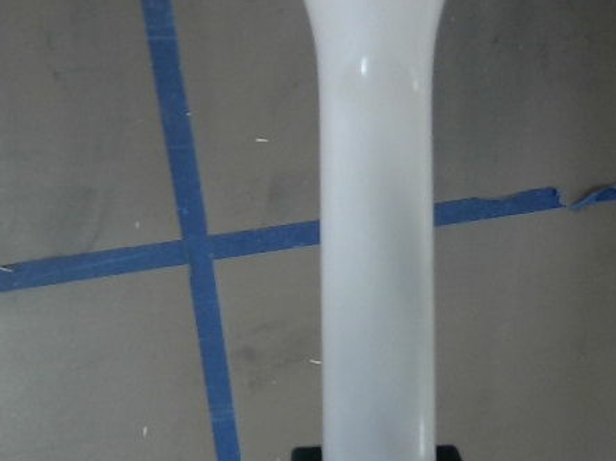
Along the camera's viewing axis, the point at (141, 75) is 23 cm out.
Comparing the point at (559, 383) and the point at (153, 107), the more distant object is the point at (559, 383).
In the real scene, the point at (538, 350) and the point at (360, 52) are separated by 20 cm, point to point.
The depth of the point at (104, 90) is 22 cm.
